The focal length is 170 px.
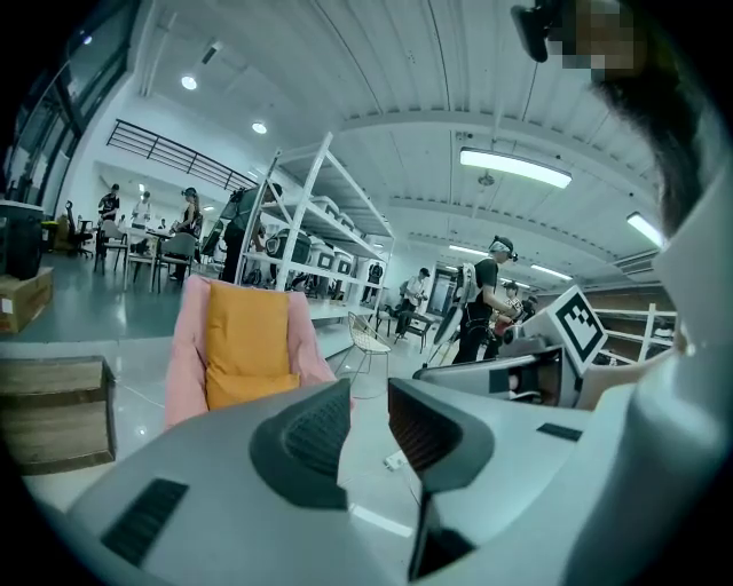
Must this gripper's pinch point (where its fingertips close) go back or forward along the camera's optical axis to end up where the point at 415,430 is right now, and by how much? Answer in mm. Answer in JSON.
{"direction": "back", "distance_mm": 31}

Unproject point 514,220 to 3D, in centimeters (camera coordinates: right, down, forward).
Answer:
(262.5, -132.0, 237.4)

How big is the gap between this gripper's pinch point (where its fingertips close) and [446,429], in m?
0.059

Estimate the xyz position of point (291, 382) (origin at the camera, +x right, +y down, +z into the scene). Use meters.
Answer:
(-0.307, 0.362, 0.629)

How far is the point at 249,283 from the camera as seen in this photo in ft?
11.832

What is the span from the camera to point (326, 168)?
1230 mm

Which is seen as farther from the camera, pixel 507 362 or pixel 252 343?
pixel 252 343

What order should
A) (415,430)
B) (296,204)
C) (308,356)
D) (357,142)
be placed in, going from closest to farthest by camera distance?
1. (415,430)
2. (308,356)
3. (296,204)
4. (357,142)

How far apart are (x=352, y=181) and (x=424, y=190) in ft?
6.459

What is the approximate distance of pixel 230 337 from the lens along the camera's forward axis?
0.548 meters

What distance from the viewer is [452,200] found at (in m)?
2.705

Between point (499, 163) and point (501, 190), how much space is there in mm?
1035

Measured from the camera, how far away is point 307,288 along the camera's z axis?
2.278 metres

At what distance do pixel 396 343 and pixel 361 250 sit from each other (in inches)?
75.12

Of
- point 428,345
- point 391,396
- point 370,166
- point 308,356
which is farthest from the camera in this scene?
point 428,345

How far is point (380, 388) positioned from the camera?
5.597ft

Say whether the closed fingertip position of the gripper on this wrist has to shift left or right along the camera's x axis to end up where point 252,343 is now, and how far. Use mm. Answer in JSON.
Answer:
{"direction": "left", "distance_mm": 465}

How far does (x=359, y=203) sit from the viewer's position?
1771 millimetres

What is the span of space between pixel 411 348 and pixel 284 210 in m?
2.933

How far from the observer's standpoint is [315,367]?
712mm

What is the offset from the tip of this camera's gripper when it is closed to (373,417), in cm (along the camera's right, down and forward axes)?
(5.1, 97.3, 115.4)

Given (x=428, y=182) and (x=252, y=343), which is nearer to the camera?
(x=252, y=343)

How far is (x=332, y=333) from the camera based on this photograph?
250.8 centimetres

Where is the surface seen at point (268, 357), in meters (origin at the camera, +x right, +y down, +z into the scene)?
(-0.408, 0.264, 0.639)

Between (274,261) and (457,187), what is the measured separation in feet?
9.168

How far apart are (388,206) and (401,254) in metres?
1.295

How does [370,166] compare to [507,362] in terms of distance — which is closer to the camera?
[507,362]
